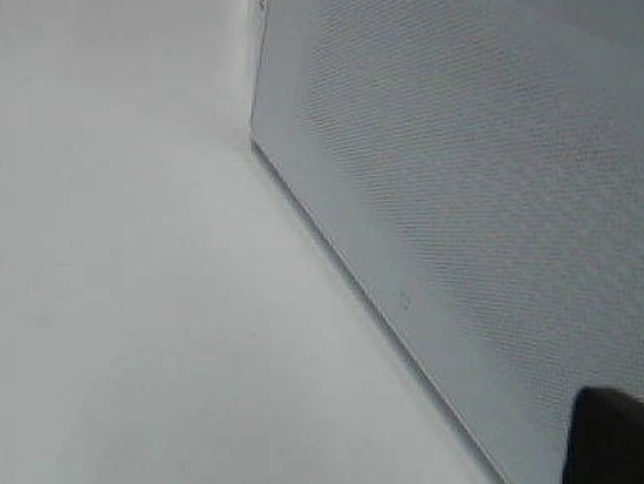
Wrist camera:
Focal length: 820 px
How far does the surface at x=351, y=446 lie from the point of view of this shot (cm)?
40
Give me the range from the camera to the surface at x=122, y=153. Measure in cm.
51
Tell me the distance from the viewpoint to the surface at x=330, y=83. Measure in cm.
43
